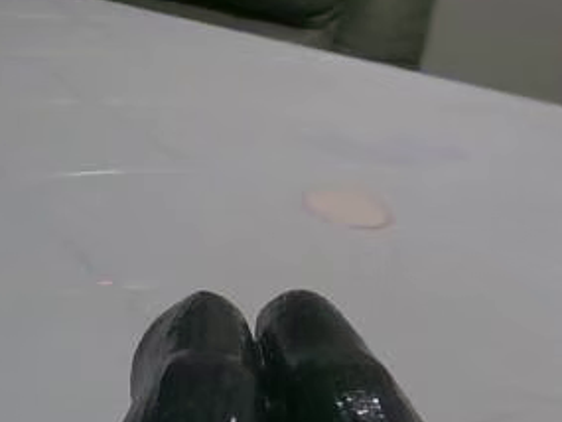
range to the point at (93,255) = 33.9 cm
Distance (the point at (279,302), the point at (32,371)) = 18.1 cm
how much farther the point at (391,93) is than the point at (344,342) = 72.2 cm
